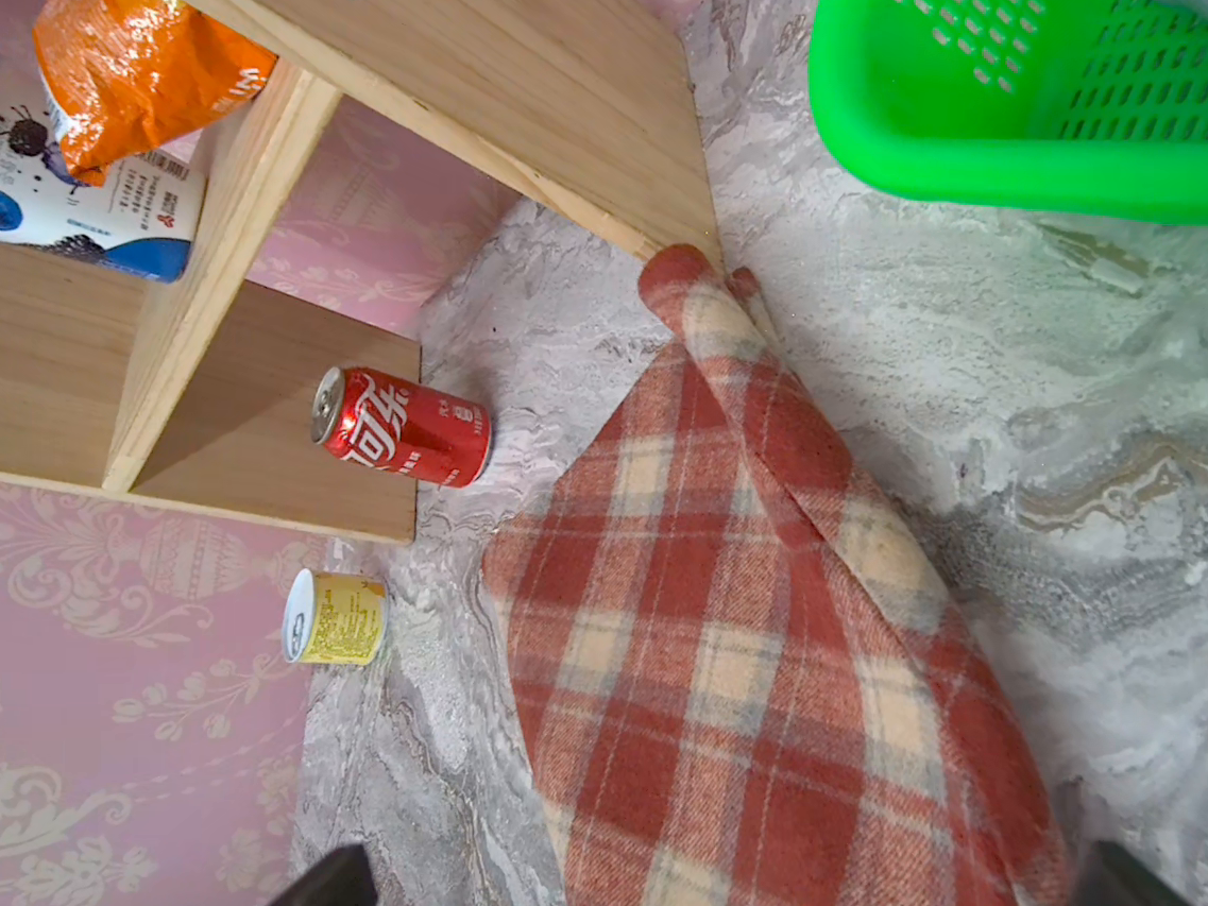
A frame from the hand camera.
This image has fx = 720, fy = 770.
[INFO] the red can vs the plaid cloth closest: The plaid cloth
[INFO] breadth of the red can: 61 millimeters
